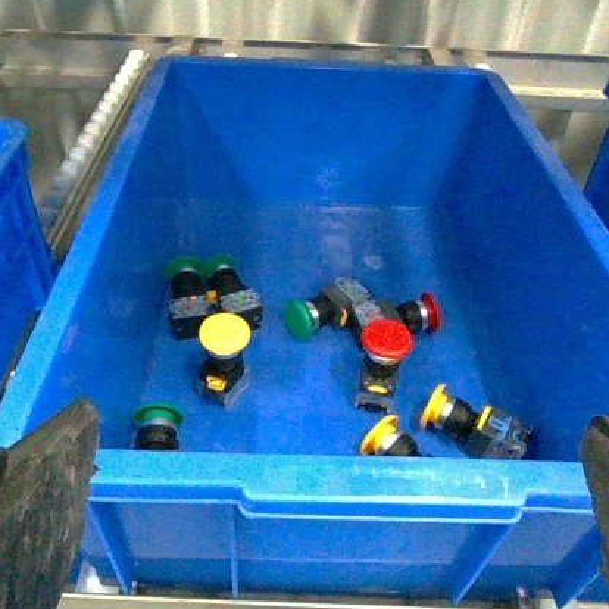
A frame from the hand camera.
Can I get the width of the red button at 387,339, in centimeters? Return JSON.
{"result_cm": 3.9}

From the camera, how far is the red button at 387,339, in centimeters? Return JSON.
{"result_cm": 44.3}

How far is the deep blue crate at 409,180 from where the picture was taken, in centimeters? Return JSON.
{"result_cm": 68.3}

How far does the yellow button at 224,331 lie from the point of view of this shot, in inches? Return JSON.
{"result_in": 17.8}

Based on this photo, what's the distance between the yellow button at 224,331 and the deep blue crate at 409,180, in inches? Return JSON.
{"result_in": 13.4}

